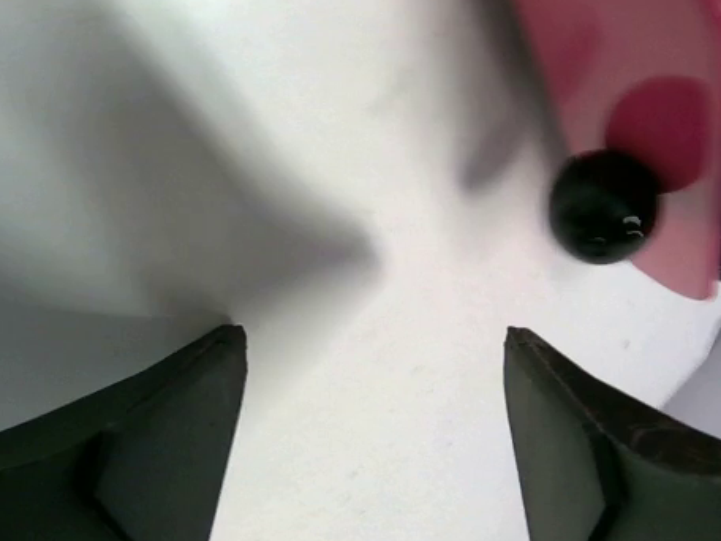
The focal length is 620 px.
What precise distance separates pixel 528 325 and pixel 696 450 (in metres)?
0.204

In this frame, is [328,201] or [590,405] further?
[328,201]

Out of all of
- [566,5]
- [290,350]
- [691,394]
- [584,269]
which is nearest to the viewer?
[566,5]

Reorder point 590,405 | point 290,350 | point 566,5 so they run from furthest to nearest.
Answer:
point 290,350, point 566,5, point 590,405

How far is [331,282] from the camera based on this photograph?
16.5cm

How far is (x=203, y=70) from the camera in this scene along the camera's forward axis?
10.7 cm

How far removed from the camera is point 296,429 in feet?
0.652

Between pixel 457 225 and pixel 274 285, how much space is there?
64mm

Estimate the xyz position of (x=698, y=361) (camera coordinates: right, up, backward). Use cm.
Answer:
(38.4, -10.3, -68.3)

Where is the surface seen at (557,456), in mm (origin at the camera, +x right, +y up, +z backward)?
(31, -29, -94)

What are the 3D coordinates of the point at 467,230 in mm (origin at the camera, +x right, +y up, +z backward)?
(33, 13, -192)

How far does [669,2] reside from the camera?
0.097 metres

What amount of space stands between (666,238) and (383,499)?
0.185 m

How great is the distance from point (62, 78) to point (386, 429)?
18.2 centimetres

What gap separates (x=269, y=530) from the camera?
0.754ft

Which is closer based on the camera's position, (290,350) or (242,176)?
(242,176)

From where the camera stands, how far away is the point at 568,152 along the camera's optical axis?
0.671ft

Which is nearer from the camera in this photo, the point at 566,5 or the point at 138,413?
the point at 138,413

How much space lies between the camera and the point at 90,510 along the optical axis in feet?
0.258

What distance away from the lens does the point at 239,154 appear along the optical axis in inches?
4.80

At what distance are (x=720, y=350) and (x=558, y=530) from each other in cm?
84.3

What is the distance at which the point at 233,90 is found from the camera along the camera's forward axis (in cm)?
11.3

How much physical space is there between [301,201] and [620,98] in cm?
7.1
